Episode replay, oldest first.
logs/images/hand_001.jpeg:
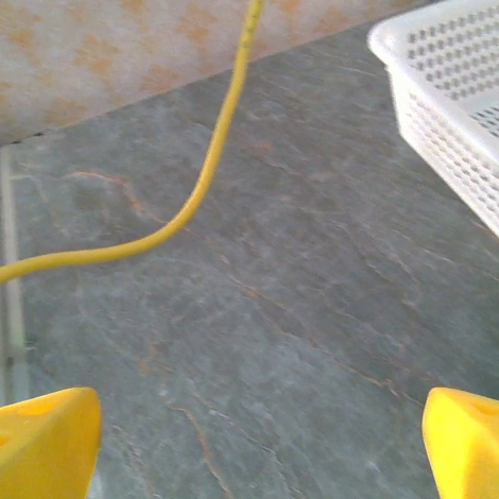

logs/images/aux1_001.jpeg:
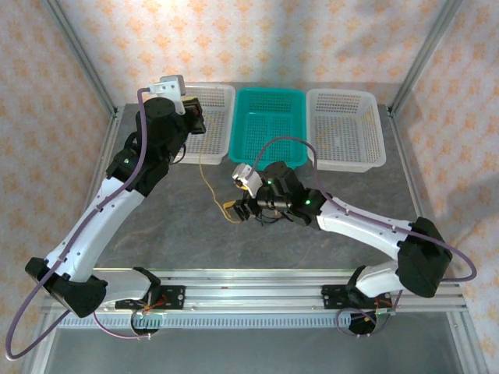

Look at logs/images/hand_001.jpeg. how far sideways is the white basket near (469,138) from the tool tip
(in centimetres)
13.6 right
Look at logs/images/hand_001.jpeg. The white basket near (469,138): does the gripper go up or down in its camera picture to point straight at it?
up
